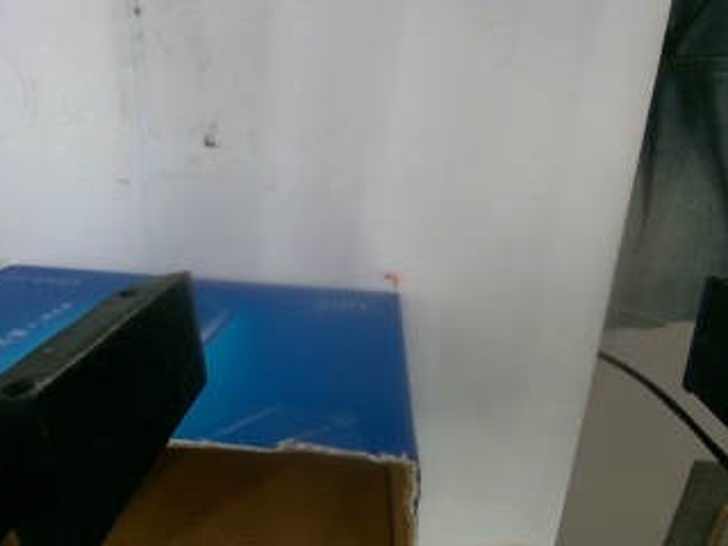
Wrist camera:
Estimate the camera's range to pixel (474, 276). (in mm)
The camera is 314 millimetres from pixel (474, 276).
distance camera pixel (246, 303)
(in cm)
It's 28.5 centimetres away.
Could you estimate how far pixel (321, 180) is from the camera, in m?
About 0.298 metres.
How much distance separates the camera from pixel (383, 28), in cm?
It's 27.3 centimetres away.
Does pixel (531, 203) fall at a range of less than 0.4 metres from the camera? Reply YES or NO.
YES
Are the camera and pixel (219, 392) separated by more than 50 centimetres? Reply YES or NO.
NO
